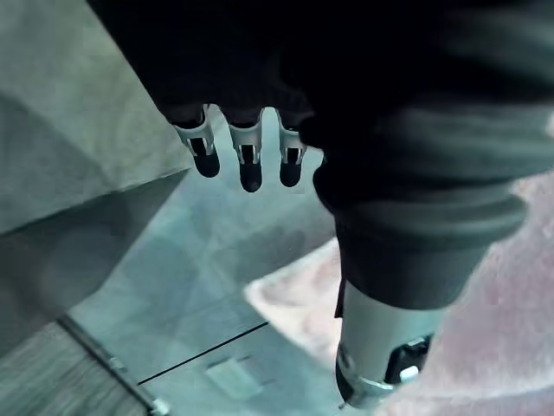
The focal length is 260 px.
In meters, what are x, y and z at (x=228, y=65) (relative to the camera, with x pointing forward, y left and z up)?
(0.067, 0.014, 0.039)

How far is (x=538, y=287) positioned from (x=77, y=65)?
35.6 cm

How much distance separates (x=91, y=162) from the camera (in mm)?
167

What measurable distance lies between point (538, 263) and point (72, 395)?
0.829m

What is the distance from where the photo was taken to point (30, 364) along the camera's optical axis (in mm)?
549

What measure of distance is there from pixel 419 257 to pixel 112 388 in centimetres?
81.3

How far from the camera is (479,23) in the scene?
34 mm

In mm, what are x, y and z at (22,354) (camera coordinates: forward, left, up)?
(549, 548, -289)

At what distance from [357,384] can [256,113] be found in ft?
0.364

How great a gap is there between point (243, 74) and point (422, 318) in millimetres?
77

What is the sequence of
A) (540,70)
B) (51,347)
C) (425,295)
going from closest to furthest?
(540,70)
(425,295)
(51,347)

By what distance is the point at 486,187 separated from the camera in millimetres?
48

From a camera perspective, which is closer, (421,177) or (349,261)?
(421,177)

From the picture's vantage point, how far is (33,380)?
538mm

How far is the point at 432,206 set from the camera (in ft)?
0.166

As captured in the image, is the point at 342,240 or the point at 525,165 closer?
the point at 525,165

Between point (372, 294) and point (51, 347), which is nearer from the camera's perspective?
point (372, 294)

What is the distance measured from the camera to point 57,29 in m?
0.122

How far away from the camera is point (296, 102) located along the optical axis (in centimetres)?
7.8

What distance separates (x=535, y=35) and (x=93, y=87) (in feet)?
0.595

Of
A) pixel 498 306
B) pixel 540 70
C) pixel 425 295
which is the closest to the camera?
pixel 540 70

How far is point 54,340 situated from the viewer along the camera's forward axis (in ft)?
1.952

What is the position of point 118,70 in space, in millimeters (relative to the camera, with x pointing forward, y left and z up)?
(150, 94, 83)
